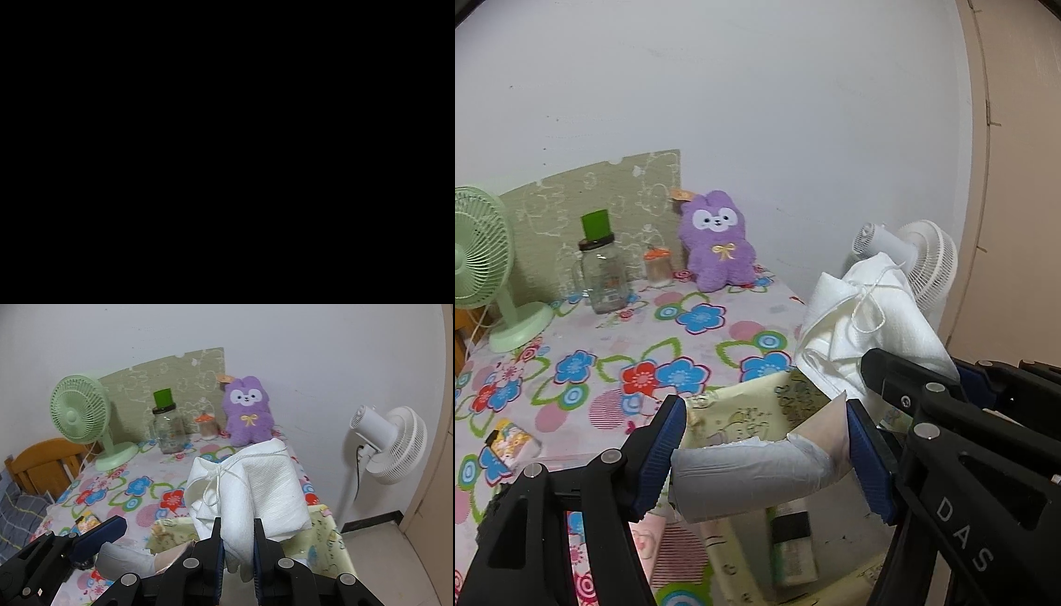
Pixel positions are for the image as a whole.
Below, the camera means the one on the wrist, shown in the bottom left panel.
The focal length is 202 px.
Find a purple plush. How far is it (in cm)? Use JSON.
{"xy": [249, 414], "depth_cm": 52.8}
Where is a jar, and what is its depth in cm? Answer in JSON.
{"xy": [169, 433], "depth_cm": 53.6}
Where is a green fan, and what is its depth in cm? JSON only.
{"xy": [82, 417], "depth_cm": 40.2}
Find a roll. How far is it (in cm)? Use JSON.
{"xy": [125, 559], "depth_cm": 11.1}
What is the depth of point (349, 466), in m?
0.78
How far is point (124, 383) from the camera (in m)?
0.57
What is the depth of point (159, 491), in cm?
42.2
